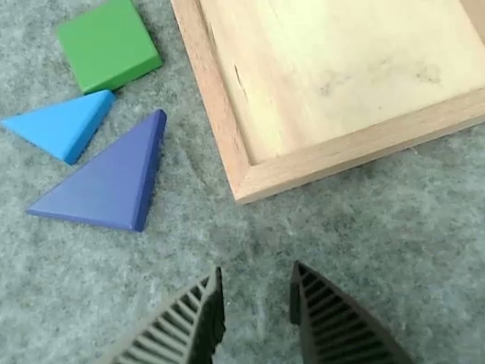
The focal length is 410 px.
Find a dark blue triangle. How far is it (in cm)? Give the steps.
Pixel: (106, 179)
Edge pixels: (93, 158), (144, 225)
Size in pixels = sqrt((144 - 93)**2 + (225 - 158)**2) = 84 px
Real size ~ 3.2 cm
Distance from the camera = focal length * real size / size in pixels = 410 * 3.2 / 84 = 15.6 cm
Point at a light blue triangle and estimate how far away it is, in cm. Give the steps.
Pixel: (61, 124)
Edge pixels: (56, 104), (74, 163)
Size in pixels = sqrt((74 - 56)**2 + (163 - 104)**2) = 62 px
Real size ~ 2.4 cm
Distance from the camera = focal length * real size / size in pixels = 410 * 2.4 / 62 = 15.9 cm
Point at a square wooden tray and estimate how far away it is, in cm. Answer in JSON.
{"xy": [239, 138], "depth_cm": 14.5}
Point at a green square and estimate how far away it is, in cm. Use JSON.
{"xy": [108, 44], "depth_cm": 15.9}
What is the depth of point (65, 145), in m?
0.156
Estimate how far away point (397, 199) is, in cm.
14.0
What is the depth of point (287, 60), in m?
0.152
